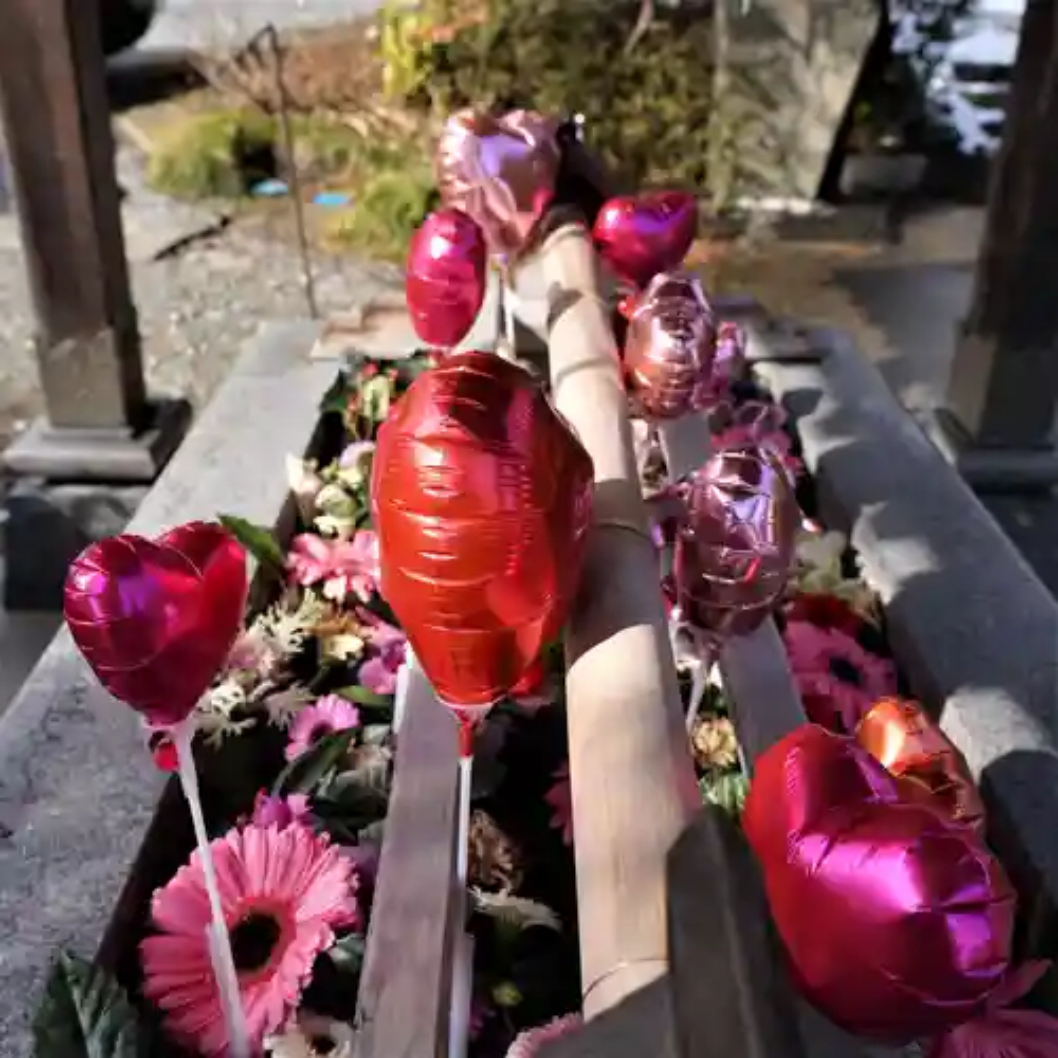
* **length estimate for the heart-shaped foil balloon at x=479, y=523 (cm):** 20
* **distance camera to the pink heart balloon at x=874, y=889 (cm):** 97
